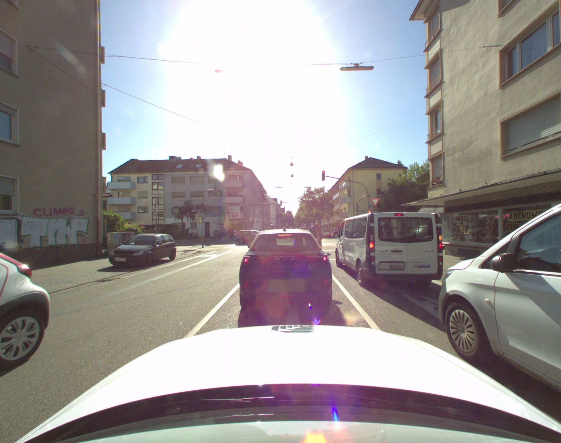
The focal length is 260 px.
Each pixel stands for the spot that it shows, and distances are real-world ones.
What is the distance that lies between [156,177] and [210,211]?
43.1ft

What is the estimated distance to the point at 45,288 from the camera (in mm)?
3512

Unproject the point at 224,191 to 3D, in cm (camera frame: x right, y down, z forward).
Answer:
(-1023, -544, 4775)

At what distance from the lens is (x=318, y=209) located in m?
61.0

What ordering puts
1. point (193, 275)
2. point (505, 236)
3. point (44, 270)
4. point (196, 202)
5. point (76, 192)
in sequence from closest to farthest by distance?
1. point (505, 236)
2. point (44, 270)
3. point (193, 275)
4. point (76, 192)
5. point (196, 202)

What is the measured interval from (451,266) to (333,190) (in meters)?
67.7

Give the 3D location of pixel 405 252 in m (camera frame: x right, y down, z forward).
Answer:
(3.05, 0.74, 6.14)

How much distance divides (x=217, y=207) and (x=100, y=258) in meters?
33.6

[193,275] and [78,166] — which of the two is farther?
[78,166]

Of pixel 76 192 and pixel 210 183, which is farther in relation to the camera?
pixel 210 183

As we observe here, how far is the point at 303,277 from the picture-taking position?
4516 mm

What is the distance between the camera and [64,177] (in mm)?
12877

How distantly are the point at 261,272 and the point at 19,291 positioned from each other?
124 inches

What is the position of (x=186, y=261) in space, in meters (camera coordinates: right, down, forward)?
(-4.74, 2.04, 13.25)

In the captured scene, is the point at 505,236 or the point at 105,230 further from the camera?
the point at 105,230

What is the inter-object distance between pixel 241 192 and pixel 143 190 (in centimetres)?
1798

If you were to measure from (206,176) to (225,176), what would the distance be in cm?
355

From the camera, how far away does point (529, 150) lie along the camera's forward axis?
28.4 feet

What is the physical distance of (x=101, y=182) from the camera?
1528 cm

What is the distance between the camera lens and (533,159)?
852 centimetres

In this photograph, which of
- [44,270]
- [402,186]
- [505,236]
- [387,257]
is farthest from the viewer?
[402,186]

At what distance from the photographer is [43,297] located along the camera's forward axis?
3551 millimetres

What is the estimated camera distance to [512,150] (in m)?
9.58
